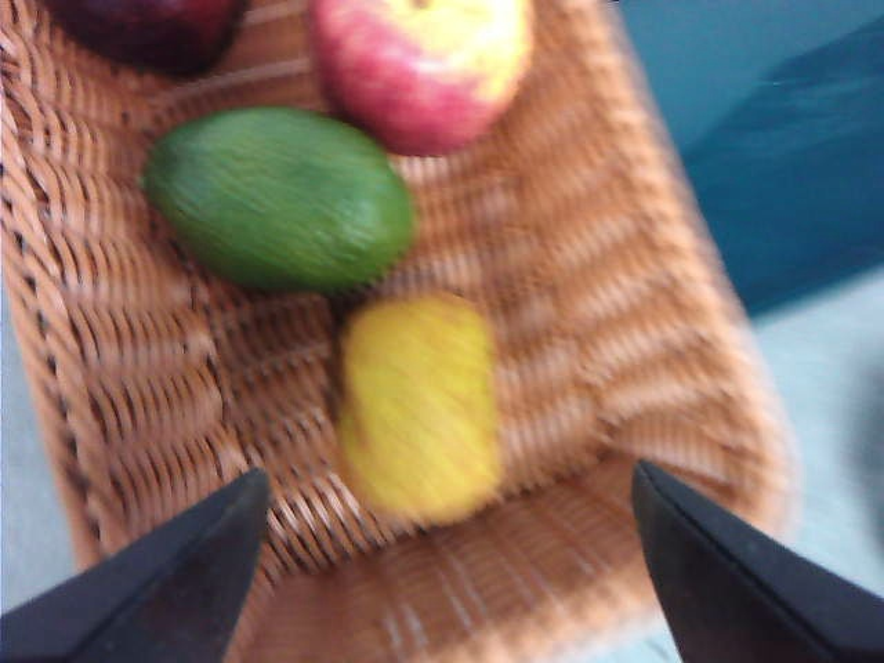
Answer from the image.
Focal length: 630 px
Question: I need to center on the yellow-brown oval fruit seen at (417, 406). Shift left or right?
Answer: left

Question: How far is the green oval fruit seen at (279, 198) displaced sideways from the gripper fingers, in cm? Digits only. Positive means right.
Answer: -5.2

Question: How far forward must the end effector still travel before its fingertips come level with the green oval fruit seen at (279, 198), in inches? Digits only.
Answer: 3.2

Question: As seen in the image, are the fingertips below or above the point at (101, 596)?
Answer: above

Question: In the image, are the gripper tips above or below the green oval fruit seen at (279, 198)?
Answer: below

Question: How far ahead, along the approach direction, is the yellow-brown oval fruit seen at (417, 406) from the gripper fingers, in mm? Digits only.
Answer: 60

